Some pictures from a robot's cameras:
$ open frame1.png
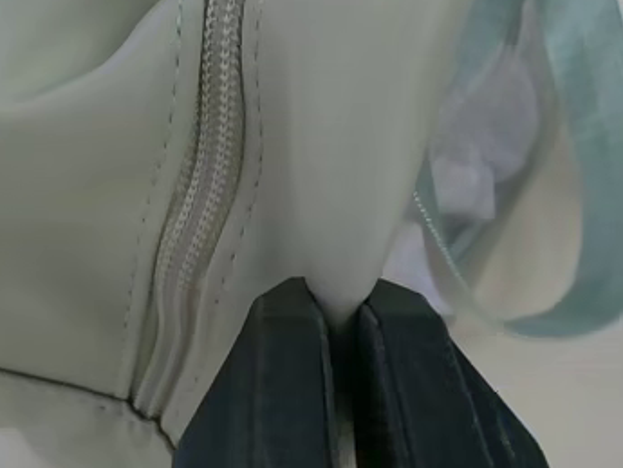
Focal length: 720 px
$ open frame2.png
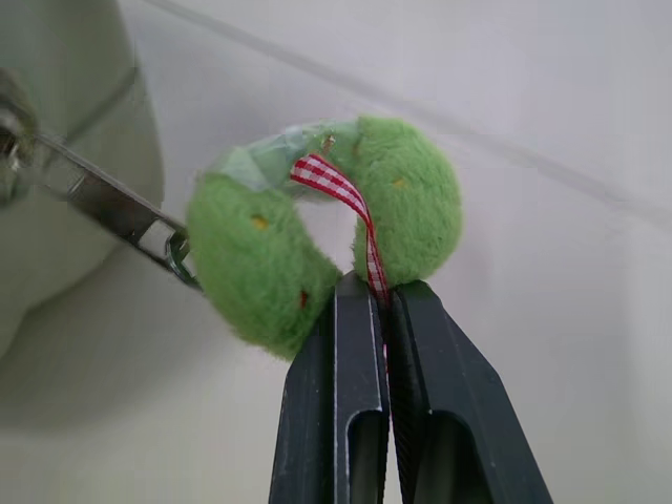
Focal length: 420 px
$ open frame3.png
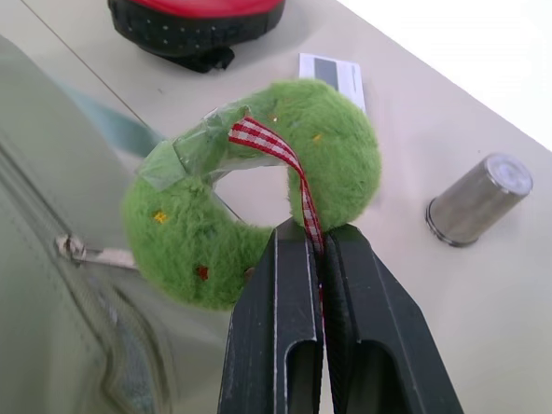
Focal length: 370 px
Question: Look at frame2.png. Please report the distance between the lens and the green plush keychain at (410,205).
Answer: 8.8 cm, roughly.

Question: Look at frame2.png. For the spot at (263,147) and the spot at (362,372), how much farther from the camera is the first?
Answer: My estimate is 2.9 cm.

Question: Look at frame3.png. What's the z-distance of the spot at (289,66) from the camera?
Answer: It's about 46.2 cm away.

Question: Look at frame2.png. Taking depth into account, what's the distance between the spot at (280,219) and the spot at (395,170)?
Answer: About 2.7 cm, straight-line.

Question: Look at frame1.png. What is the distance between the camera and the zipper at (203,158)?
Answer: 10.6 cm from the camera.

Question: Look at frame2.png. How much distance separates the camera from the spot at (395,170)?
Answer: I'd say 9.1 cm.

